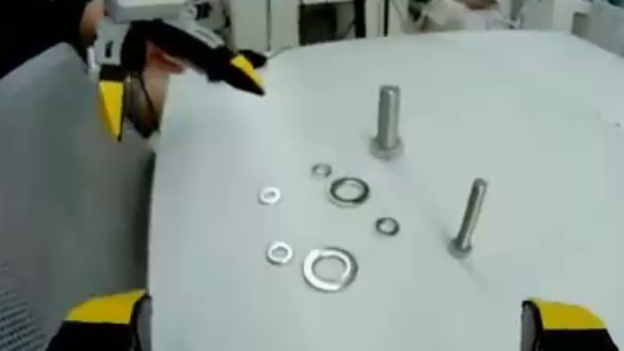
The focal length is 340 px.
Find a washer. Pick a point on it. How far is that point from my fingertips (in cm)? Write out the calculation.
Where the fingertips would meet: at (332, 309), depth ~ 12.5 cm
Washer: at (327, 284), depth ~ 20.5 cm
Forward = object depth - fingertip depth = 20.5 - 12.5 = 8.0 cm
Right of the fingertips ~ -0.1 cm
Down from the fingertips ~ 2.1 cm
Total distance = sqrt(forward**2 + right**2 + down**2) = sqrt(8.0**2 + (-0.1)**2 + 2.1**2) = 8.3 cm
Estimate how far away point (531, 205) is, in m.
0.25
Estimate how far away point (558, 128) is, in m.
0.36
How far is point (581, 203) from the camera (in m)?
0.24
